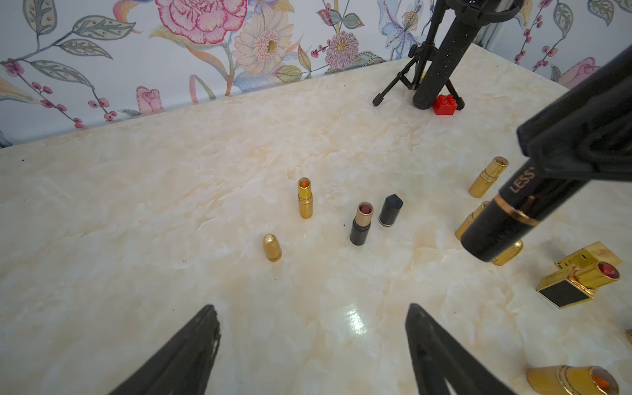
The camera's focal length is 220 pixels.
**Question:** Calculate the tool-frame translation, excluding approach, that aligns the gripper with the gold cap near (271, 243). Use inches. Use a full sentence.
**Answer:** The gripper should go 1.8 inches to the left and 2.6 inches down.

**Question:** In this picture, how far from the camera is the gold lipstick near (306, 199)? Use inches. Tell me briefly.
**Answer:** I'd estimate 10.6 inches.

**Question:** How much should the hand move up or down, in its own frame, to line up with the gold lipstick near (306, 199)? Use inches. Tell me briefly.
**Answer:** Shift 1.6 inches down.

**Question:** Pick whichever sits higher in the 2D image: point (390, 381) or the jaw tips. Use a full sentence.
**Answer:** The jaw tips are higher in the 2D image.

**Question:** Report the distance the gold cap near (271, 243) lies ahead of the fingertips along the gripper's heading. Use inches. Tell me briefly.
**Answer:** The gold cap near (271, 243) is 5.1 inches ahead.

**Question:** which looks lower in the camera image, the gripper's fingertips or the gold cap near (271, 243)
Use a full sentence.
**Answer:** In the camera image, the gripper's fingertips appear lower than the gold cap near (271, 243).

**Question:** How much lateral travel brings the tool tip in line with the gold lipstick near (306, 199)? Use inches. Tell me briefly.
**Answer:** Close to 0.3 inches to the left.

